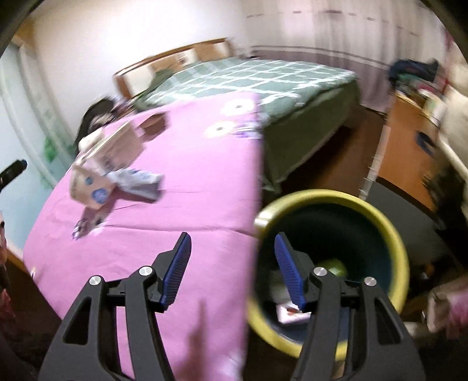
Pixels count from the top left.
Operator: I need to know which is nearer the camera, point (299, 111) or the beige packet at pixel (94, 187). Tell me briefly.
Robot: The beige packet at pixel (94, 187) is closer to the camera.
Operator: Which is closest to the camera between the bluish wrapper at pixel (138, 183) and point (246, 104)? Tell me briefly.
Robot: The bluish wrapper at pixel (138, 183) is closer.
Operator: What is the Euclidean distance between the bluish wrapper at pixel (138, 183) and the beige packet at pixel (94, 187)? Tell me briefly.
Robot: The distance is about 7.5 cm.
